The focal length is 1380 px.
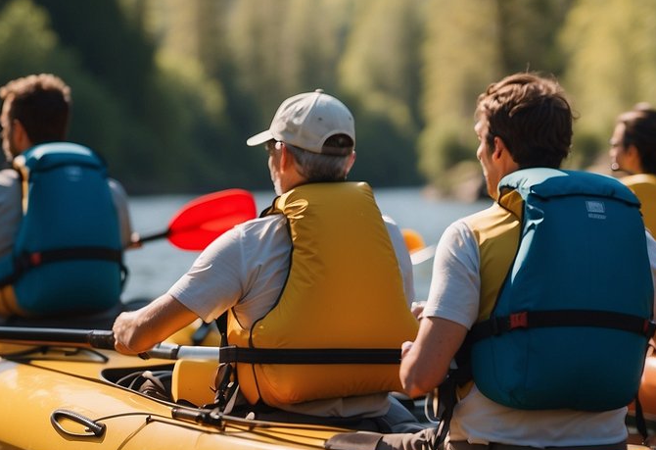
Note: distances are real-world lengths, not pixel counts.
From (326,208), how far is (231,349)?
564 millimetres

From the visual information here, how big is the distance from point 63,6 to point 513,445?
5557cm

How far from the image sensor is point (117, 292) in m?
6.45

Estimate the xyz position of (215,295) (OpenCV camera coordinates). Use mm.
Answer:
(-342, 215, 4207)

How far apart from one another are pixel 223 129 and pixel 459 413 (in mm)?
59935

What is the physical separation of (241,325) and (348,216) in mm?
486

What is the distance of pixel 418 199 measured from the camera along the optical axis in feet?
147

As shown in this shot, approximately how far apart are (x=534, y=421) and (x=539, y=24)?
131 ft

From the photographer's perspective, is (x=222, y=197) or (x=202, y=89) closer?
(x=222, y=197)

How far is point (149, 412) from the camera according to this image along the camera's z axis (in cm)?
491

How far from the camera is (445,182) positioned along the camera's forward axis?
1582 inches

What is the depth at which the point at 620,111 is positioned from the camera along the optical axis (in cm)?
3377

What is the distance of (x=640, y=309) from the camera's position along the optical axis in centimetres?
366

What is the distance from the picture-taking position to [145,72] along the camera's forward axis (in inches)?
2236

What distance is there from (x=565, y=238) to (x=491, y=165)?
0.36 metres

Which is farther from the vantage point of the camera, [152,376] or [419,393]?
[152,376]

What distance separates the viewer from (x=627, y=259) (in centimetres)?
365

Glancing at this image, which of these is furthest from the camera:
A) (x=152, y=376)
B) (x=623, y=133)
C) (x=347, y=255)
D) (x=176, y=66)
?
(x=176, y=66)

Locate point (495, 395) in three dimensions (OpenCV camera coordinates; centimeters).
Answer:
(44, 45, 366)

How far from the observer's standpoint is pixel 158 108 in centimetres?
5575

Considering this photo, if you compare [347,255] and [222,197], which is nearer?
[347,255]

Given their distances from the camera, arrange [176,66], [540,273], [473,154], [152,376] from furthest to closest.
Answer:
[176,66], [473,154], [152,376], [540,273]

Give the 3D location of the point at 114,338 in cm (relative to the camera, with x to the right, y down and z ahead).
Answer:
(-76, 40, 486)
